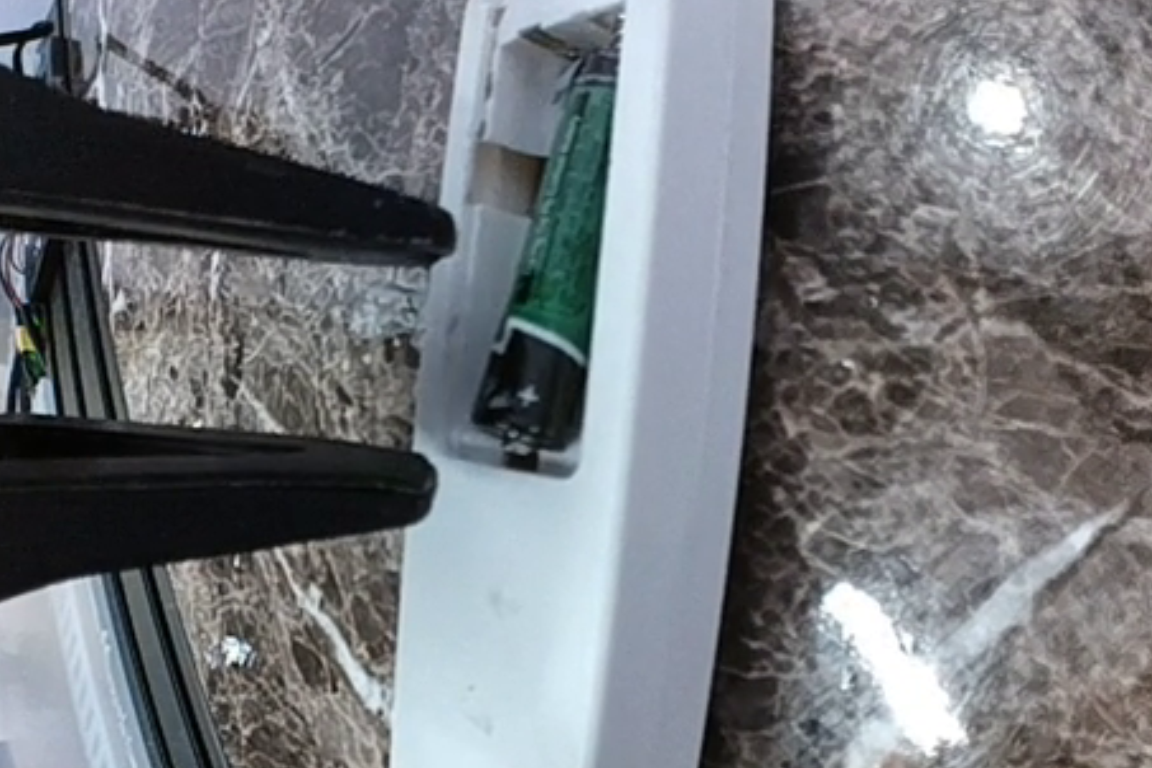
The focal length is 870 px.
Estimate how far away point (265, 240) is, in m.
0.07
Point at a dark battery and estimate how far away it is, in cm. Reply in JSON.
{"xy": [532, 395], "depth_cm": 8.5}
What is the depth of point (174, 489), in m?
0.07
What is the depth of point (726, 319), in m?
0.09
